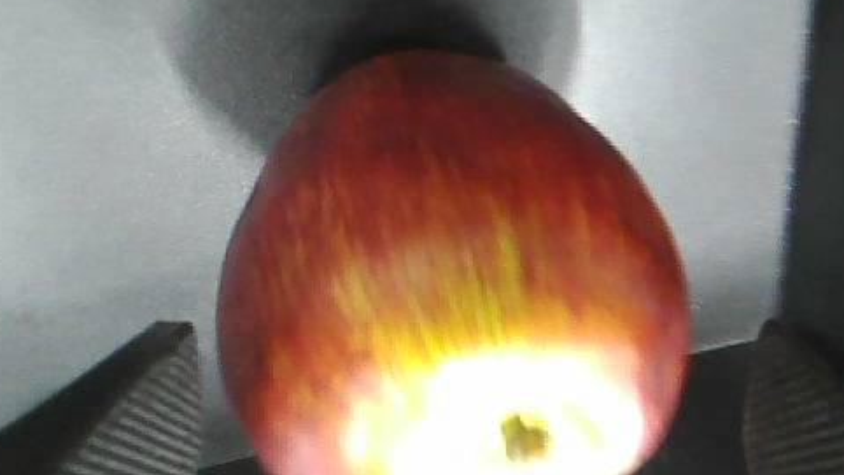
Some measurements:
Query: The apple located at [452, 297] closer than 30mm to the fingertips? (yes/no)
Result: Yes.
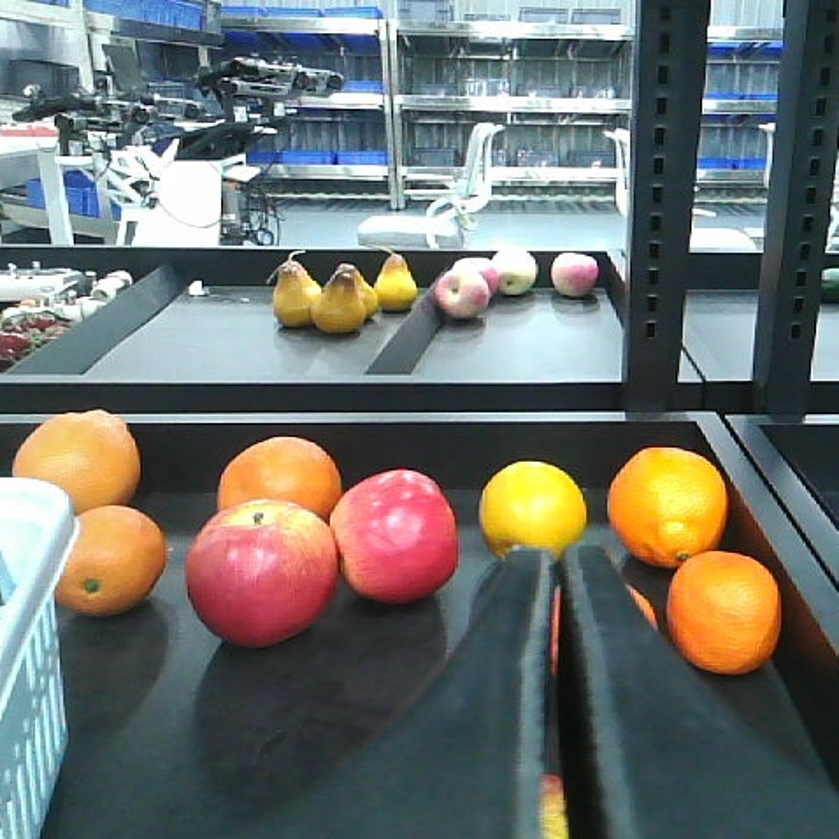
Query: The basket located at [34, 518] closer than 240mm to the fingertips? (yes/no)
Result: No.
